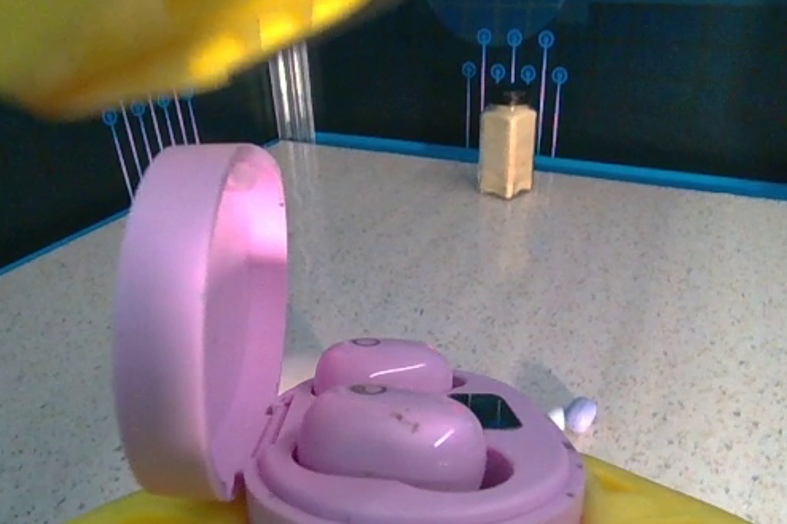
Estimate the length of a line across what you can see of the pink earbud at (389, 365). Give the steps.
Real span ≈ 1.8 cm
Edges: (317, 365), (450, 365)
Span in the image = 450 − 317 = 133 px
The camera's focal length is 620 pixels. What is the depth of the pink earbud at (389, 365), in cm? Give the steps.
Distance from the camera = focal length × real span / span in the image = 620 × 1.8 / 133 = 8.4 cm
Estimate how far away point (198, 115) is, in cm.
73.3
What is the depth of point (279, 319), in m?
0.096
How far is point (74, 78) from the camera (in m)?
0.073
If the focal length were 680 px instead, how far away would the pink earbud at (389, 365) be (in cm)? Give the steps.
Distance from the camera = focal length × real span / span in the image = 680 × 1.8 / 133 = 9.2 cm
